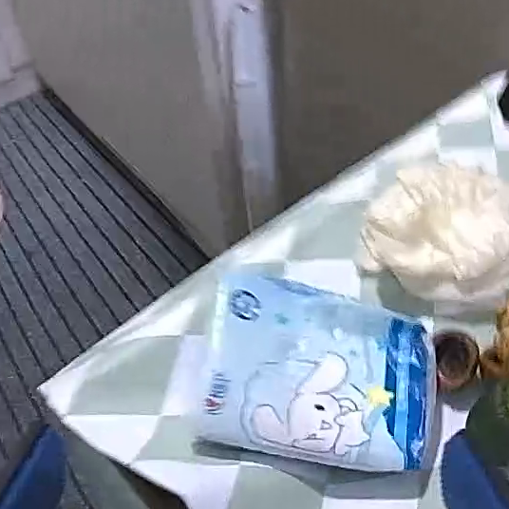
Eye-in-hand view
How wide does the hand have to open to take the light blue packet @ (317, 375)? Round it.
Around 7cm.
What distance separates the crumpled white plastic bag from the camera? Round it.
Around 21cm.
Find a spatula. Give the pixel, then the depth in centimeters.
Not in view.
